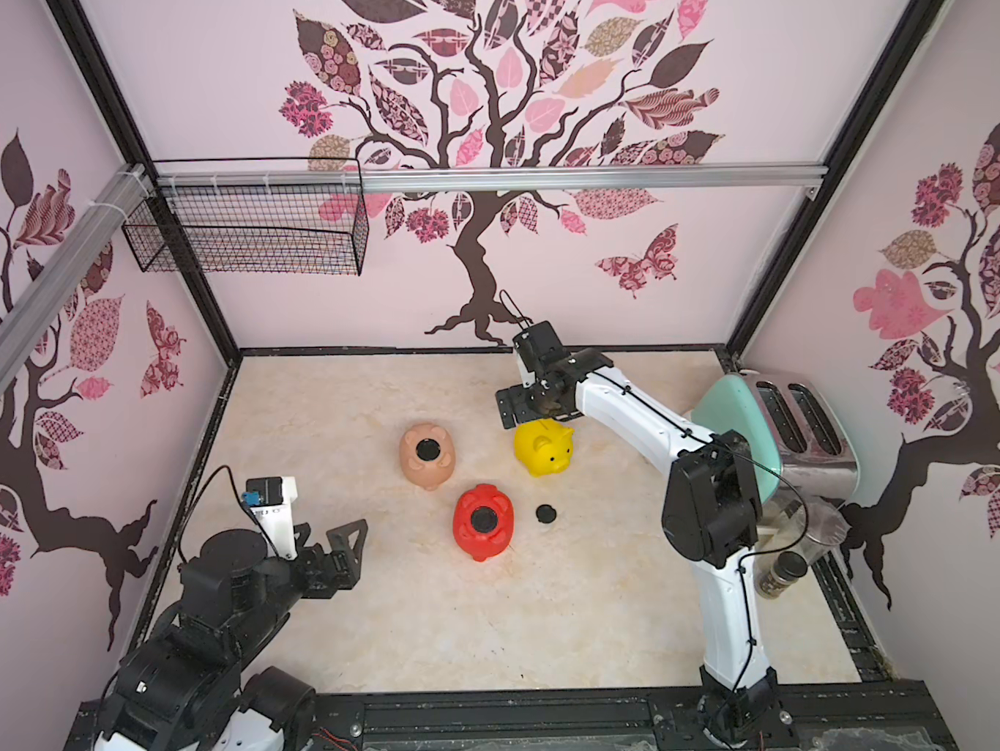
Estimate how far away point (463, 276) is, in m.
1.129
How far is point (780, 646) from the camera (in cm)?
82.9
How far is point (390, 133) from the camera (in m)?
0.904
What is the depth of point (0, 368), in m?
0.608
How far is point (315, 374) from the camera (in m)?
1.192
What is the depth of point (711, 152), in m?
0.944
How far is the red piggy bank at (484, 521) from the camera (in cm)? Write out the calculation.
Real size ≈ 10.4 cm
Edge pixels: (452, 521), (515, 521)
Size in pixels = 515 - 452 = 63 px
Focal length ≈ 530 px
Depth = focal length * real size / size in pixels = 530 * 10.4 / 63 = 87.5 cm
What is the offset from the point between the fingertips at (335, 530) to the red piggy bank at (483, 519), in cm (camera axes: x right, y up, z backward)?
19.6, -2.6, -18.3
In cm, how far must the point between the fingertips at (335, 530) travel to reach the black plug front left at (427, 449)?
29.7
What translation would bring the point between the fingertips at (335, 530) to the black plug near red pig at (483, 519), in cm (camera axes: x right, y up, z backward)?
19.6, -2.6, -18.3
